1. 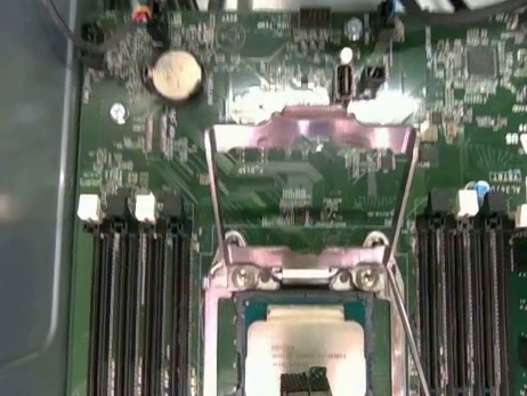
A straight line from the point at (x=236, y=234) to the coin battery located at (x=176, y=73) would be 2.7 inches long.
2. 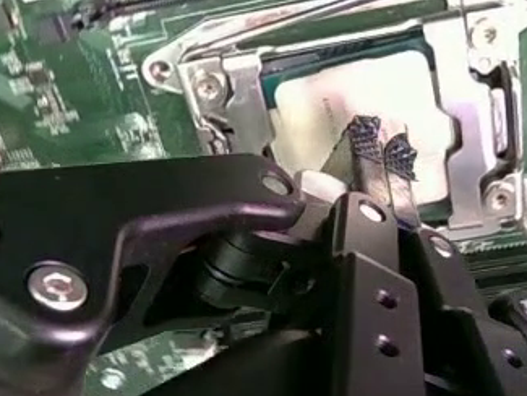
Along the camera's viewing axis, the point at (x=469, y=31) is 5.9 inches out.
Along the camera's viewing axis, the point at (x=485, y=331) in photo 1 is 6.5 inches out.
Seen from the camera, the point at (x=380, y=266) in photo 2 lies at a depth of 3.9 inches.
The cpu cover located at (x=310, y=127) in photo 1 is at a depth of 4.9 inches.
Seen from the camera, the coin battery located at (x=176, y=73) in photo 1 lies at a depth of 7.1 inches.
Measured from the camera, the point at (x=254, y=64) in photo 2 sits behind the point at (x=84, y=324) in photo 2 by 3.5 inches.
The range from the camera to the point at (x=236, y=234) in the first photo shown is 6.9 inches.
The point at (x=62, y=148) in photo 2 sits 7.2 inches from the camera.
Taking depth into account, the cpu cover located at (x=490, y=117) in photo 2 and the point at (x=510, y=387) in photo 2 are 3.5 inches apart.
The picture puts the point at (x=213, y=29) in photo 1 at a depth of 7.4 inches.
